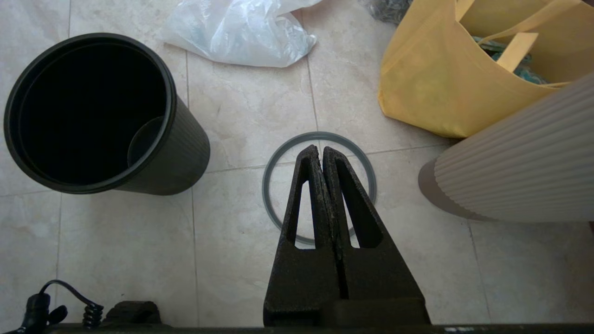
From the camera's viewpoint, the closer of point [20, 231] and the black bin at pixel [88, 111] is the black bin at pixel [88, 111].
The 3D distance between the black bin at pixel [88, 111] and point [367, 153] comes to 59 cm.
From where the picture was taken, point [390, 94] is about 66 cm away.
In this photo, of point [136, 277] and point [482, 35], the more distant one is point [136, 277].
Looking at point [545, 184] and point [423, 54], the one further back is point [423, 54].
